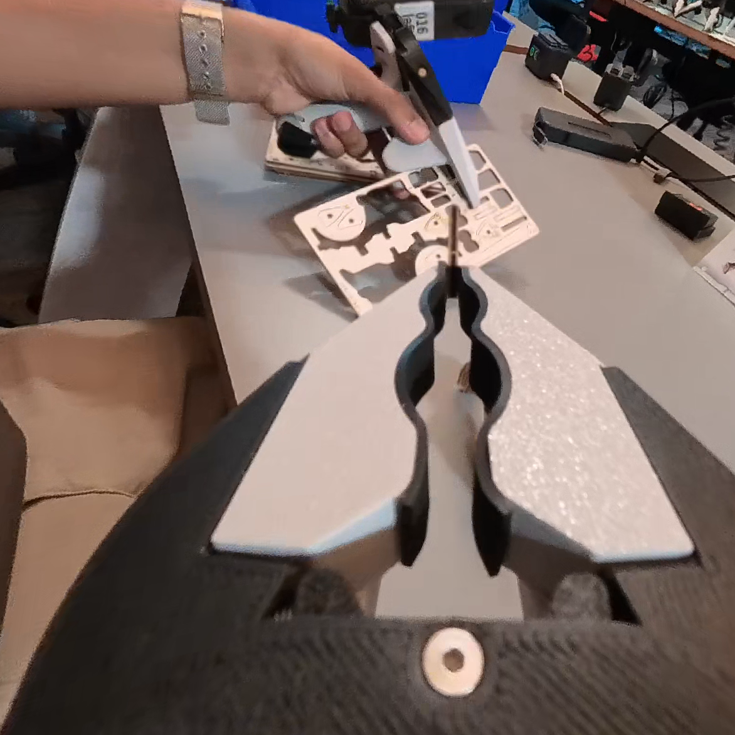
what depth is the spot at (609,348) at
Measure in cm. Somewhere near 34.1 centimeters.
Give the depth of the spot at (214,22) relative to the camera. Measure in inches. 12.8 inches, roughly.
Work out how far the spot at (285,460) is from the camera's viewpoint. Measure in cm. Maybe 8.1 centimeters.
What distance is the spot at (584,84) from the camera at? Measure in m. The camera is 0.782 meters from the spot at (584,84).
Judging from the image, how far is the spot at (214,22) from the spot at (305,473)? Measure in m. 0.352 meters or so.
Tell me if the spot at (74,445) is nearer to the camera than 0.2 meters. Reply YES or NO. NO.
